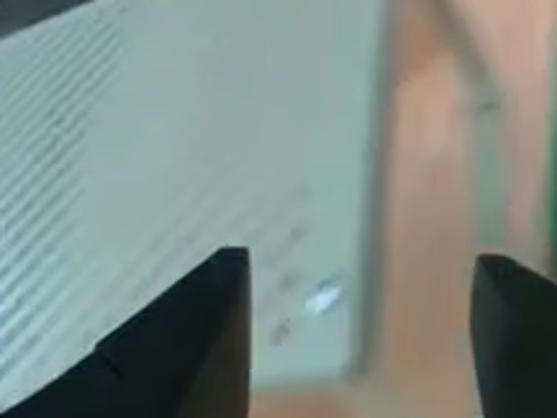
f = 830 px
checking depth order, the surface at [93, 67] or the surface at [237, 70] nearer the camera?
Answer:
surface at [237, 70]
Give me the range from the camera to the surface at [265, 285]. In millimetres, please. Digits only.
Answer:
259
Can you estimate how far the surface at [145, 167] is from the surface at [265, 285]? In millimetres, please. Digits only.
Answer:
97
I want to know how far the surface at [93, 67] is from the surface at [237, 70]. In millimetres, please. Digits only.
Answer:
97
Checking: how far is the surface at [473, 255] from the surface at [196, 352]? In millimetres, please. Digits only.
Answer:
342
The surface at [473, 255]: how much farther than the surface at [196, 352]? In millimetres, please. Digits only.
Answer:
326
